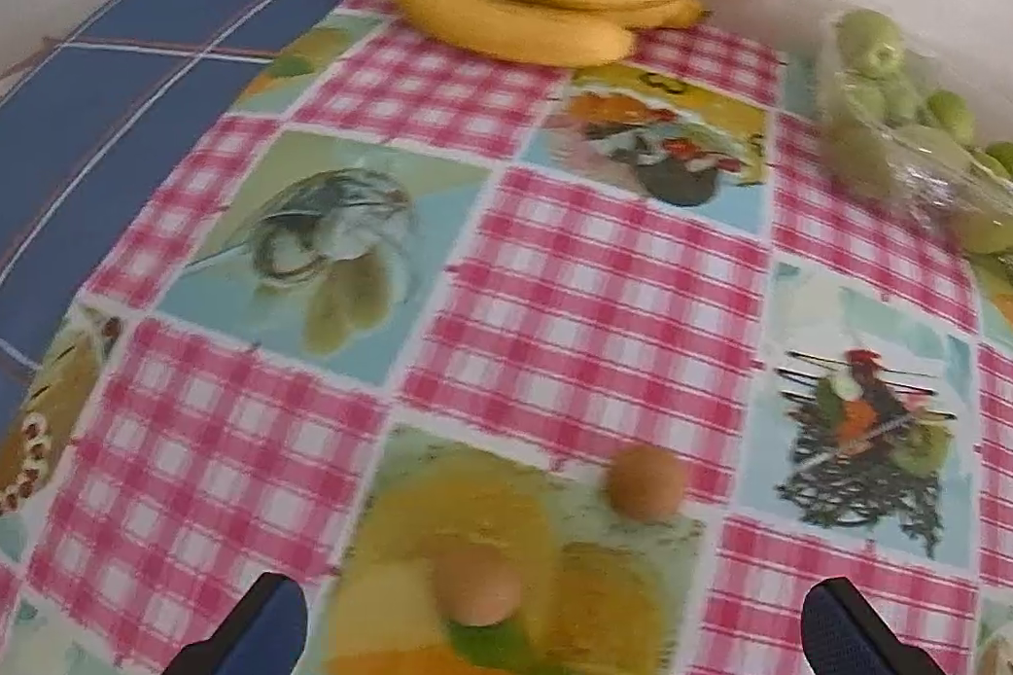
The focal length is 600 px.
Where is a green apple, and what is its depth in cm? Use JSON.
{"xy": [870, 45], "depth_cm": 25.3}
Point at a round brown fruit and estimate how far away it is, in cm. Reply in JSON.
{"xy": [648, 479], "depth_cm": 18.3}
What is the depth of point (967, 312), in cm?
25.2
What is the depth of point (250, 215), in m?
0.238
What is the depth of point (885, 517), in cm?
20.6
